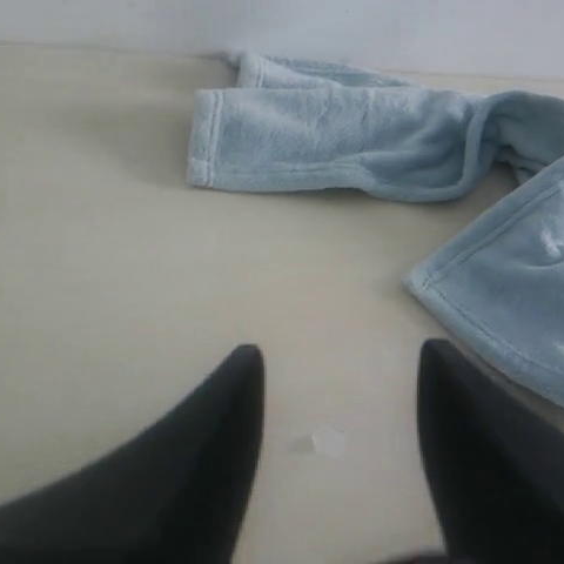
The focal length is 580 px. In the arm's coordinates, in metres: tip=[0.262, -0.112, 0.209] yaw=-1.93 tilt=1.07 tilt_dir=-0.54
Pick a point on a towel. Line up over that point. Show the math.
Towel: at (532, 270)
Spot straight below the gripper: below the picture
Offset right in the picture ~ 0.210 m
Offset up in the picture ~ 0.219 m
Picture right, in the arm's axes = (cos(yaw), sin(yaw)) = (cos(-1.93), sin(-1.93)) = (-0.352, -0.936)
Picture up, in the arm's axes = (-sin(yaw), cos(yaw)) = (0.936, -0.352)
Move = offset right * picture right + offset up * picture up = 0.210 * (-0.352, -0.936) + 0.219 * (0.936, -0.352) = (0.131, -0.274) m
New position = tip + move = (0.262, -0.112) + (0.131, -0.274) = (0.393, -0.386) m
Distance to move = sqrt(0.131**2 + (-0.274)**2) = 0.304 m
Lined up before moving (within 0.02 m)? 0.304 >= 0.02, so no
